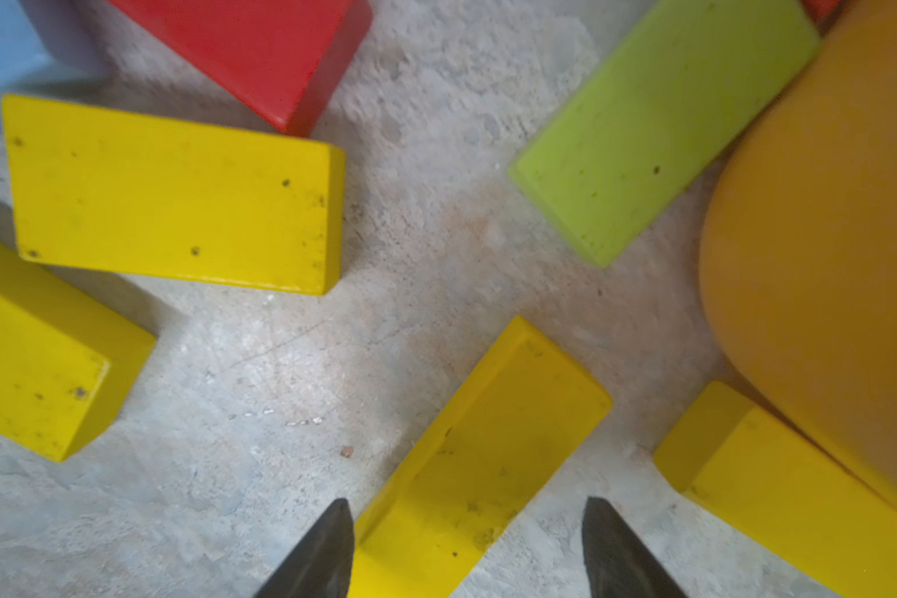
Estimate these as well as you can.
In a straight line, how far is the yellow bar at x=40, y=357 from the fingertips?
(A) 22.0cm
(B) 15.0cm
(C) 10.2cm
Answer: C
Would a 3cm advance of the TCP along its approach vector fall short of the yellow block at x=147, y=195?
(A) Yes
(B) No
Answer: B
how far is the yellow block at x=147, y=195 off the gripper centerline, left or right?
(A) left by 6.6cm
(B) right by 6.6cm
Answer: A
